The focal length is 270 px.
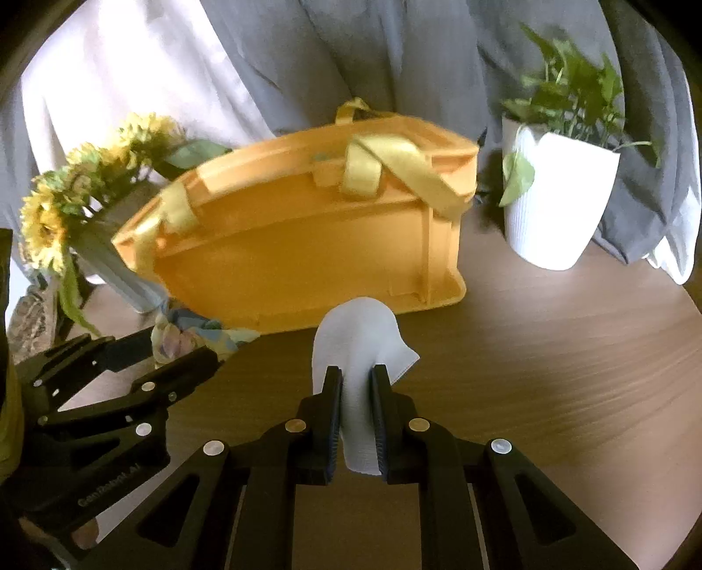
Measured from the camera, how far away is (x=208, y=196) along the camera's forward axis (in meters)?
0.143

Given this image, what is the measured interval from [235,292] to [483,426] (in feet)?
0.712

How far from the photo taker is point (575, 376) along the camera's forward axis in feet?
0.524

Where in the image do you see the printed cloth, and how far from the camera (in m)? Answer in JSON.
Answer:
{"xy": [176, 340], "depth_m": 0.121}

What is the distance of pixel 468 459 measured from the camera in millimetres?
61

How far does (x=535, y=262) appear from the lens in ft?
0.834

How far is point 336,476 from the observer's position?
0.488 feet

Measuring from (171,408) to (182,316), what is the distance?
0.430 ft

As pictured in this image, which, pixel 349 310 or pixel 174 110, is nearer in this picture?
pixel 349 310

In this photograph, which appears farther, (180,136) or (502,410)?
(180,136)

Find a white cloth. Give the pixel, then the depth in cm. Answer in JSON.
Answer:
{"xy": [356, 329], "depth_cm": 13.2}

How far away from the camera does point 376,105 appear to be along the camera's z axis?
0.281 metres

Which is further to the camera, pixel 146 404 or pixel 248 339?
pixel 248 339

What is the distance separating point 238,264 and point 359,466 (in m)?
0.161

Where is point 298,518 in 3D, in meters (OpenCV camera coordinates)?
(-0.037, 0.139, 0.130)

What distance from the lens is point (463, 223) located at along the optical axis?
0.330 metres

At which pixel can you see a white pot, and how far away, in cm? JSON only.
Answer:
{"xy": [557, 206], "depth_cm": 19.0}

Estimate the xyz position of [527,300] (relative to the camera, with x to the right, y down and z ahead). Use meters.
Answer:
(0.167, -0.001, 0.224)

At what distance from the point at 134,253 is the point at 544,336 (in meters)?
0.342

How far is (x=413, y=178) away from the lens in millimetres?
135
